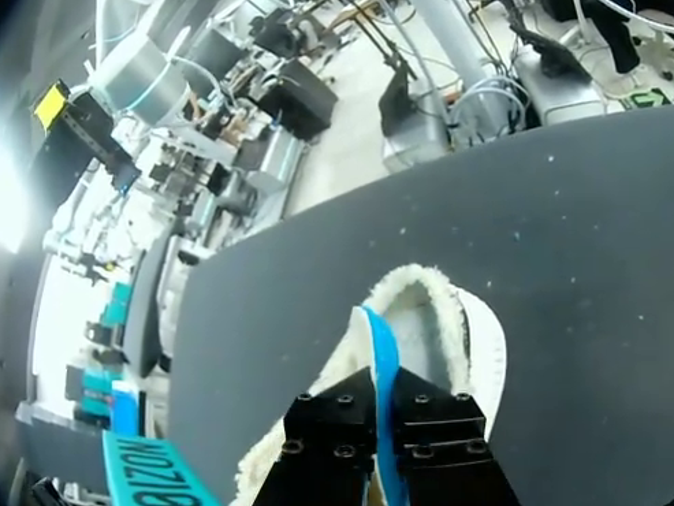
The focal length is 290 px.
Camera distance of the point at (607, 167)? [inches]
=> approximately 4.7 inches
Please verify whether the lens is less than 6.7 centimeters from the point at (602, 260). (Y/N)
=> N
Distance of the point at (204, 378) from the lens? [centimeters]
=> approximately 37.5 centimeters
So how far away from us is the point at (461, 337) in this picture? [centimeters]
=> approximately 11.0 centimeters
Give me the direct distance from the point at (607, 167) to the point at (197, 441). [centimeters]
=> approximately 56.8 centimeters
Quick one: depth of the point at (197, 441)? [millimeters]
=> approximately 339 millimeters
